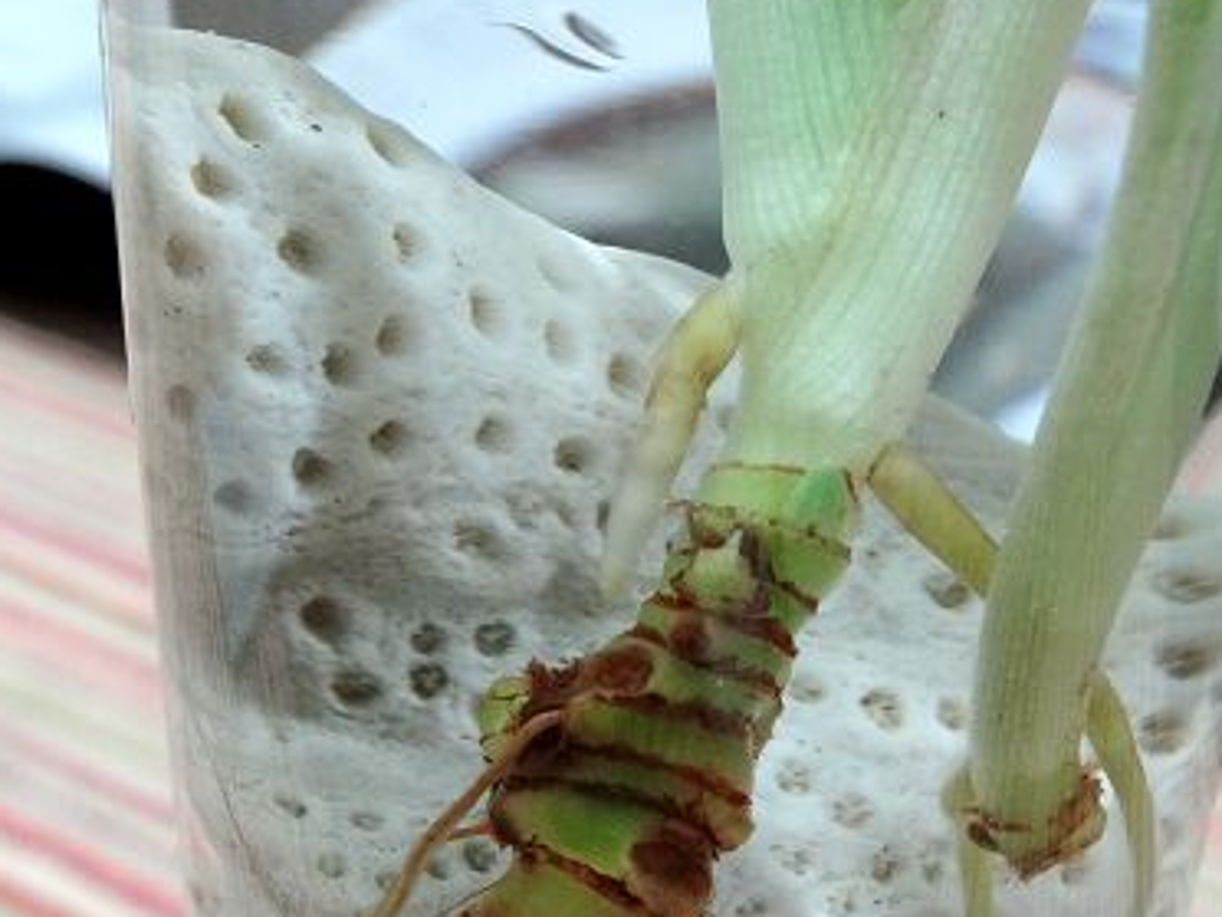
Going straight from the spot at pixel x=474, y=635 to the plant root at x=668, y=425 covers 0.02 metres.
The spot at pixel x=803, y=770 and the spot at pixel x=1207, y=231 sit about 0.04 metres from each other.
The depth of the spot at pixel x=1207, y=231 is 0.18 metres.
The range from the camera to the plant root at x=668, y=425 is 0.18 metres.
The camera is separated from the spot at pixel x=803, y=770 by 0.19 metres.
